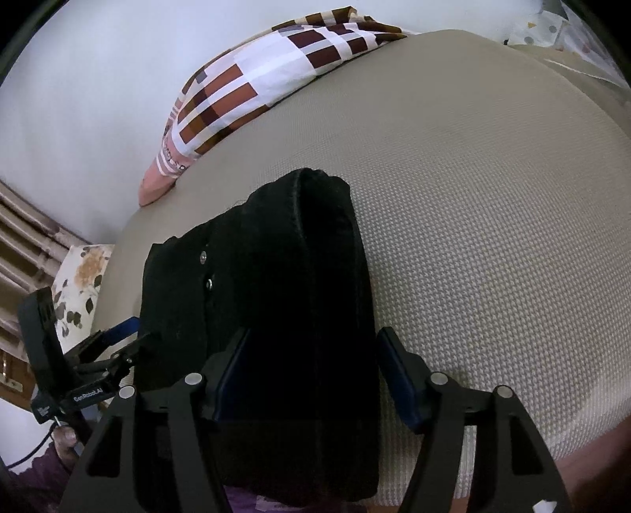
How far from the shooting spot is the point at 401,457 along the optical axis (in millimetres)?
91

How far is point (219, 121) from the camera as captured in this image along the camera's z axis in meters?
0.35

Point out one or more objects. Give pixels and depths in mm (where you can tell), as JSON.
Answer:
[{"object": "pants", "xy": [284, 296], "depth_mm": 110}, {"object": "floral cushion", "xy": [79, 288]}]

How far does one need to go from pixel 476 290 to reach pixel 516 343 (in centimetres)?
3.7

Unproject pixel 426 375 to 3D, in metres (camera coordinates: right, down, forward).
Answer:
(0.041, 0.040, 0.077)

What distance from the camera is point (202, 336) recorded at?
144 mm

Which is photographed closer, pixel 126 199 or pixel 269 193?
pixel 269 193

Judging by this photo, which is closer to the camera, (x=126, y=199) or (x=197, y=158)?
(x=197, y=158)

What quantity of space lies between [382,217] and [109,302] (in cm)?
65.5

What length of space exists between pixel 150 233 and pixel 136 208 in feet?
1.71

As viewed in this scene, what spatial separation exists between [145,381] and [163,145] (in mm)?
463

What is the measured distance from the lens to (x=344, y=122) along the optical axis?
0.23 meters

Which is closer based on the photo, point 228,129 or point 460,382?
point 460,382

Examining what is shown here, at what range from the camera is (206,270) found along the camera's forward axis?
0.15 m

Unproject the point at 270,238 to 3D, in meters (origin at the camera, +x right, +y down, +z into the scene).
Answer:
(-0.021, -0.014, 0.116)

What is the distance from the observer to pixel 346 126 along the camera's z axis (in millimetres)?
223

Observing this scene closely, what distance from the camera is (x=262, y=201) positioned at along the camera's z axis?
0.406ft

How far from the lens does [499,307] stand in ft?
0.32
